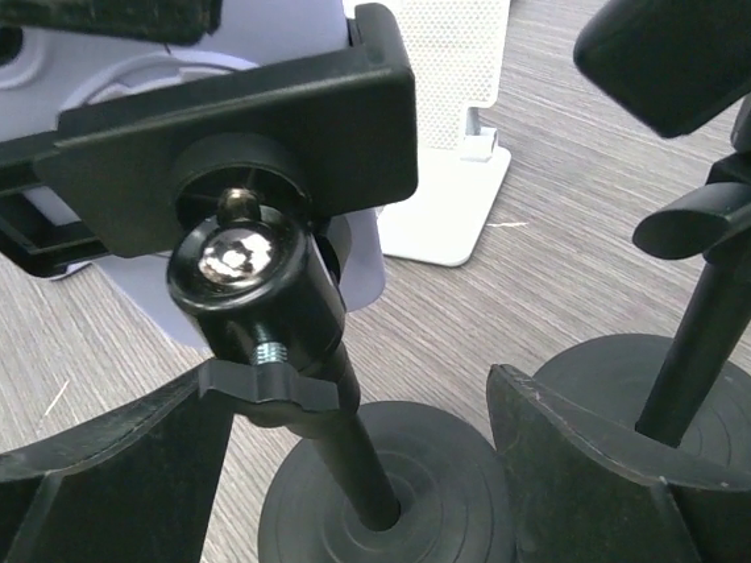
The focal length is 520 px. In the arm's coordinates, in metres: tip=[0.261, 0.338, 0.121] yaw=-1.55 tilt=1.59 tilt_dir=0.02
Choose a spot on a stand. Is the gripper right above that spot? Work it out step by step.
Stand: at (347, 442)
Going straight down, the gripper lands at: (358, 378)
Gap right in the image ≈ -0.006 m
Gap up in the image ≈ -0.012 m
Image right, in the arm's axes = (cos(yaw), sin(yaw)) = (cos(-1.55), sin(-1.55)) = (0.021, -1.000)
Image up, in the arm's axes = (-sin(yaw), cos(yaw)) = (1.000, 0.021)
Move = gap right × image right + gap up × image up = -0.006 × (0.021, -1.000) + (-0.012) × (1.000, 0.021) = (-0.012, 0.006) m
Goal = tip + move = (0.261, 0.338) + (-0.012, 0.006) = (0.249, 0.344) m
Length of the move = √((-0.012)² + 0.006²) = 0.013 m
Lined up (within 0.02 m)? 0.013 < 0.02, so yes
